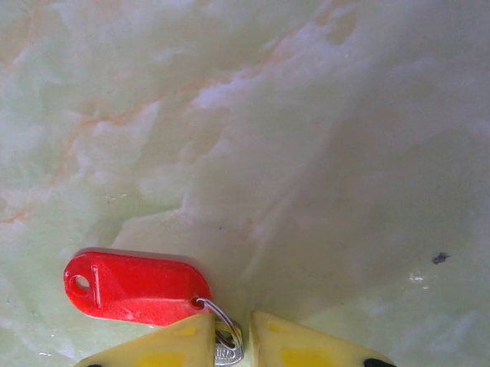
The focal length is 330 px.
When the red tag at (135, 287) is moved to the silver key at (224, 357), is the motion up or down in the image?
=> down
Toward the silver key at (224, 357): must the red tag at (135, 287) shift left or right in the frame?
=> right
